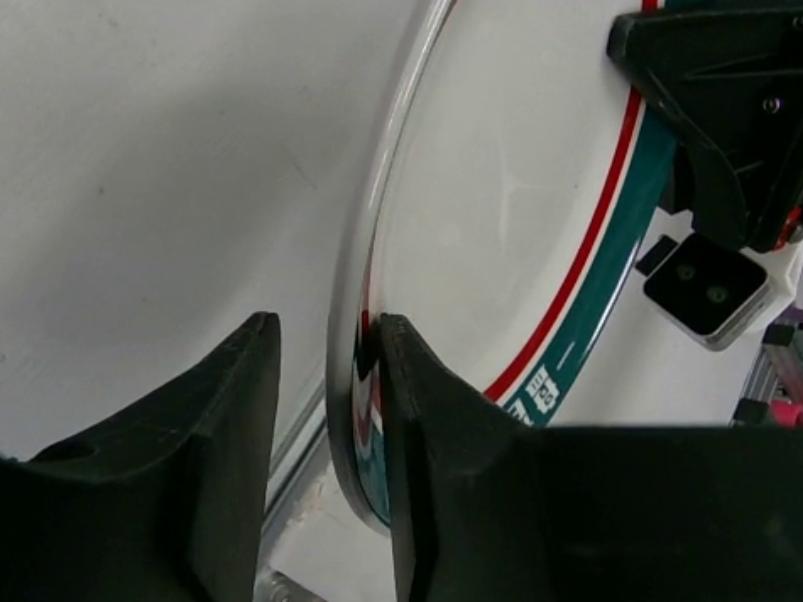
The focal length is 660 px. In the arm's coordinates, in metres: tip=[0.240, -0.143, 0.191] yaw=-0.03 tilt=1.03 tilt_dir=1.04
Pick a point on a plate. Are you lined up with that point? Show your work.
Plate: pixel (508, 198)
Where the gripper would land if lowered vertically: (77, 282)
Error right in the picture: about 0.078 m
Error up in the picture: about 0.032 m
Picture right, in the arm's axes = (cos(yaw), sin(yaw)) = (cos(-0.03), sin(-0.03)) = (1.000, -0.030)
Picture up, in the arm's axes = (-sin(yaw), cos(yaw)) = (0.030, 1.000)
Move = error right * picture right + error up * picture up = 0.078 * (1.000, -0.030) + 0.032 * (0.030, 1.000) = (0.079, 0.030) m
New position = tip + move = (0.240, -0.143) + (0.079, 0.030) = (0.319, -0.113) m
Distance to move = sqrt(0.079^2 + 0.030^2) = 0.085 m
Lined up (within 0.02 m)? 0.085 >= 0.02, so no
